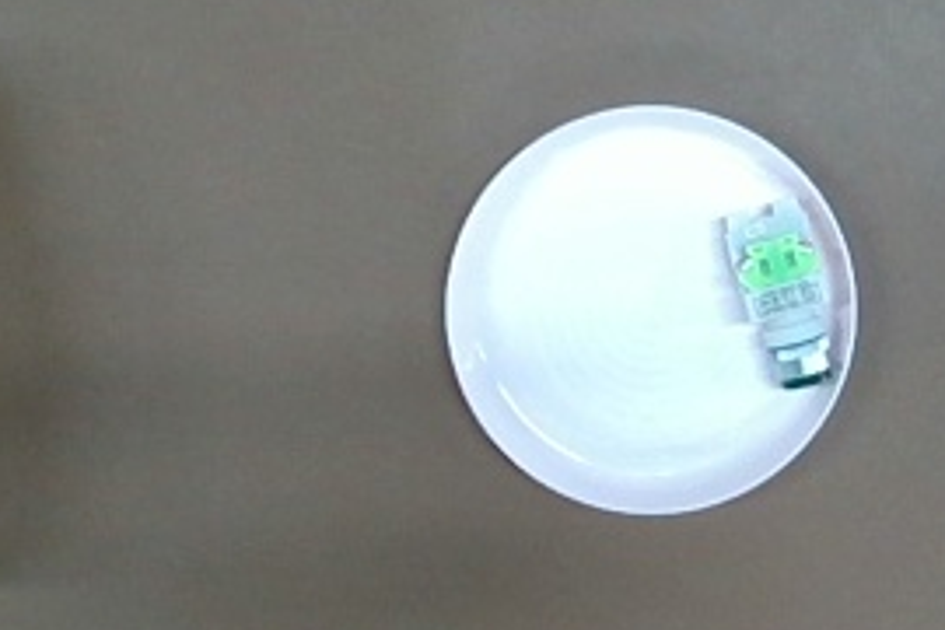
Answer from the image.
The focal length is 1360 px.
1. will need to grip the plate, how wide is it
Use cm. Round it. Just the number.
18
